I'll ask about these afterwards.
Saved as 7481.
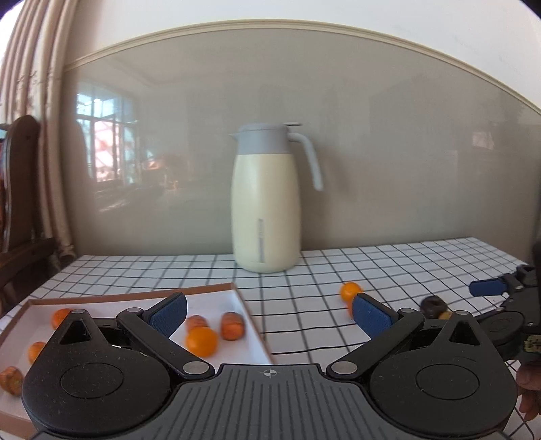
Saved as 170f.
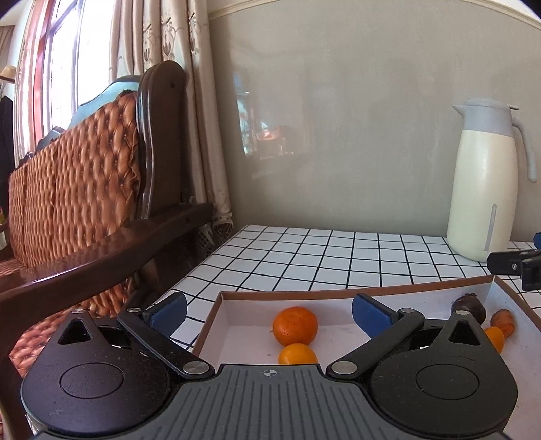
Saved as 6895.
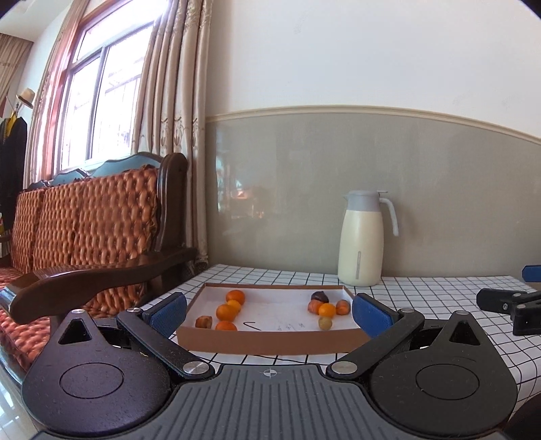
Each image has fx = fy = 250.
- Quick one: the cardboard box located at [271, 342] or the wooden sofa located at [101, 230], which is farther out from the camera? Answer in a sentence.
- Given the wooden sofa located at [101, 230] and the cardboard box located at [271, 342], the farther one from the lens is the wooden sofa.
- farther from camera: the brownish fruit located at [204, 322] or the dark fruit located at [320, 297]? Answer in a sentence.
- Of the pair the brownish fruit located at [204, 322] and the dark fruit located at [320, 297], the one farther out is the dark fruit.
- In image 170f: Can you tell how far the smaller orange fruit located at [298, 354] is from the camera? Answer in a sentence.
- The smaller orange fruit located at [298, 354] lies at roughly 19.1 cm from the camera.
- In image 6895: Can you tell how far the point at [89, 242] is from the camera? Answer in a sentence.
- In camera coordinates, the point at [89, 242] has a depth of 83.6 cm.
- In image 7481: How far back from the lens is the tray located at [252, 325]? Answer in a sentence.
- The range from the camera to the tray located at [252, 325] is 25.3 cm.
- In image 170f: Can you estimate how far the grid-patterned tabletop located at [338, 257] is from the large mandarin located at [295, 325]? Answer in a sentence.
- The large mandarin located at [295, 325] and the grid-patterned tabletop located at [338, 257] sit about 21.3 cm from each other.
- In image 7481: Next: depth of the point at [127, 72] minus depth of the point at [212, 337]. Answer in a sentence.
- Behind the point at [212, 337], at a greater camera distance, sits the point at [127, 72], by 21.2 cm.
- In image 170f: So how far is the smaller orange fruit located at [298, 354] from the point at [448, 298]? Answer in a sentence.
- The vector from the smaller orange fruit located at [298, 354] to the point at [448, 298] has a length of 18.5 cm.
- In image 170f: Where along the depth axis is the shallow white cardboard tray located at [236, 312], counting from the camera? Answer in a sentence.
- The depth of the shallow white cardboard tray located at [236, 312] is 24.9 cm.
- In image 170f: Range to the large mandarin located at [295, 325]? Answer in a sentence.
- The distance from the camera to the large mandarin located at [295, 325] comes out to 21.9 cm.
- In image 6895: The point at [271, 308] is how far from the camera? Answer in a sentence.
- The range from the camera to the point at [271, 308] is 55.3 cm.
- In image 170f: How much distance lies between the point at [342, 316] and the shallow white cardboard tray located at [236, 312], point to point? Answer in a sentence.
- The real-world distance between the point at [342, 316] and the shallow white cardboard tray located at [236, 312] is approximately 10.9 cm.
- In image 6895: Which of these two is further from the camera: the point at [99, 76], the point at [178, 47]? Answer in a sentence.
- Between the point at [99, 76] and the point at [178, 47], the one lying at greater depth is the point at [99, 76].
